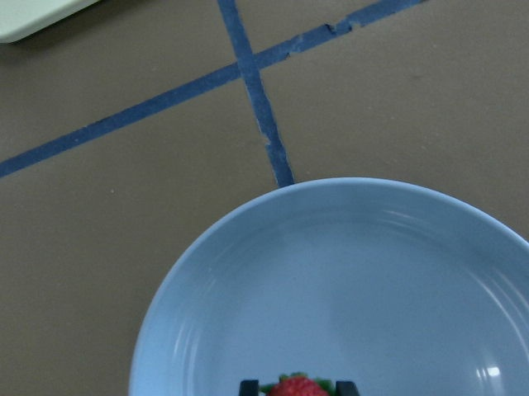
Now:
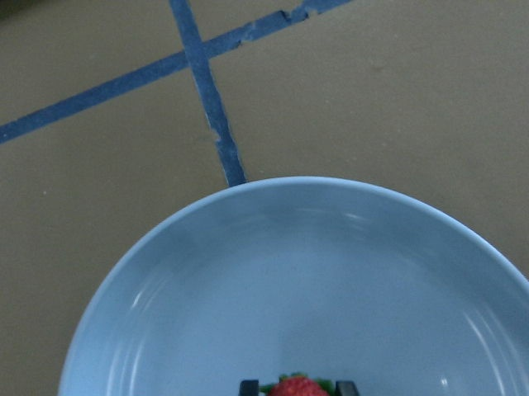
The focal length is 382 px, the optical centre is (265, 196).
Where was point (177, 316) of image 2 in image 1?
[232, 302]
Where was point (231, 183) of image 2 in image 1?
[279, 183]
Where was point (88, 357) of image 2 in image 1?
[156, 336]
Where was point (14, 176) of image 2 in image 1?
[85, 176]
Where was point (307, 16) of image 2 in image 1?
[350, 29]
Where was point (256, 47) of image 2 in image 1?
[303, 58]
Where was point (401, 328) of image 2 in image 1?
[440, 317]
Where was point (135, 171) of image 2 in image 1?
[193, 172]
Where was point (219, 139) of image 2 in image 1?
[269, 143]
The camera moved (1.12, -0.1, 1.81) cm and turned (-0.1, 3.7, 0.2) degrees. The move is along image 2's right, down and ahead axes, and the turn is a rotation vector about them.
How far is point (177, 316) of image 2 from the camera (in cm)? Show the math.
Match in image 1: (232, 302)
Lens distortion: small
Corrected for the turn = (232, 302) rotated by (0.1, -3.7, -0.2) degrees = (207, 302)
Disparity in x = 207 - 177 = 30 px
Pixels from centre = 207 - 265 = -58 px
Depth = (focal length * move right - pixels from centre * move ahead) / disparity = (382 * 1.12 - (-58) * 1.81) / 30 = (427.84 - (-104.98)) / 30 = 532.82 / 30 = 17.8 cm
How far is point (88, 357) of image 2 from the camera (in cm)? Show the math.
Match in image 1: (156, 336)
Lens distortion: small
Corrected for the turn = (156, 336) rotated by (0.1, -3.7, -0.2) degrees = (129, 339)
Disparity in x = 129 - 88 = 41 px
Pixels from centre = 129 - 265 = -136 px
Depth = (focal length * move right - pixels from centre * move ahead) / disparity = (382 * 1.12 - (-136) * 1.81) / 41 = (427.84 - (-246.16)) / 41 = 674 / 41 = 16.4 cm
